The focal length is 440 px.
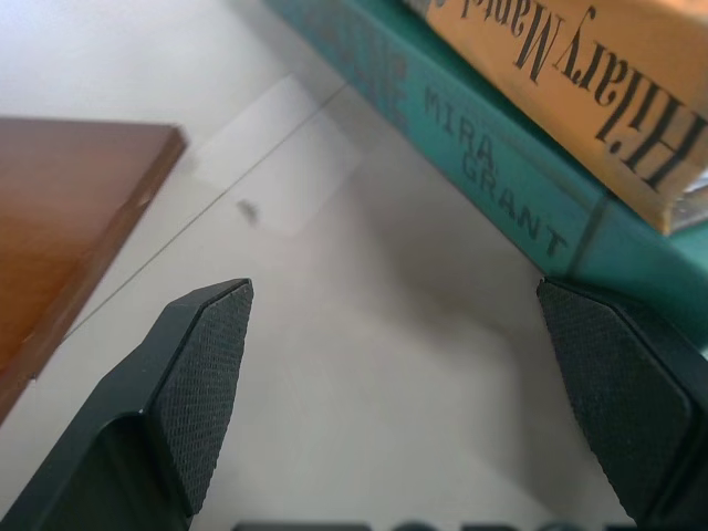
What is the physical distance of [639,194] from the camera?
7.2 centimetres

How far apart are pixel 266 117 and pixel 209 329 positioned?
11.3cm

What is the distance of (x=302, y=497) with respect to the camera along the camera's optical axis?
8.4 centimetres

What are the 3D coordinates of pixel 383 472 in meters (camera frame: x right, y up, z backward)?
(0.006, -0.041, -0.086)

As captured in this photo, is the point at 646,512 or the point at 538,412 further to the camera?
the point at 538,412

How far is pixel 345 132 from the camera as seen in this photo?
15.7 centimetres

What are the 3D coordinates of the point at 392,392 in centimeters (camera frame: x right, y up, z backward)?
(0.9, -2.8, -9.6)

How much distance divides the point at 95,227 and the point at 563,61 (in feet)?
0.42

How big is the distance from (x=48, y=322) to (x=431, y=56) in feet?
0.40

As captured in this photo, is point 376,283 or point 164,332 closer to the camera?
point 164,332

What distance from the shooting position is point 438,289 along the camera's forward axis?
0.365 ft

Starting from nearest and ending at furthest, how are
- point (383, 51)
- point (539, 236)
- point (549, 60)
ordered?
point (549, 60) < point (539, 236) < point (383, 51)

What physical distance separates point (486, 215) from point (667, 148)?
0.06 meters

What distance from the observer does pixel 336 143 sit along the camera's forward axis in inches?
6.04

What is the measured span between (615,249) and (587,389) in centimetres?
2.7

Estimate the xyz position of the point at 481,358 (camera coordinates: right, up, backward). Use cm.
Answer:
(2.9, -2.1, -9.9)

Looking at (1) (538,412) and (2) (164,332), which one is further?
(1) (538,412)

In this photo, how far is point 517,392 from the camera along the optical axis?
0.09m

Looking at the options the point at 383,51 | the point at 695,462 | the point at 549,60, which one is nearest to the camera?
the point at 695,462

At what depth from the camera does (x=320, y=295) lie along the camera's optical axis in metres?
0.11

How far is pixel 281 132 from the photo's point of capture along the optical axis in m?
0.16

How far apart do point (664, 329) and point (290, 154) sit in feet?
0.40

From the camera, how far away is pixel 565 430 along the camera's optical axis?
89 millimetres
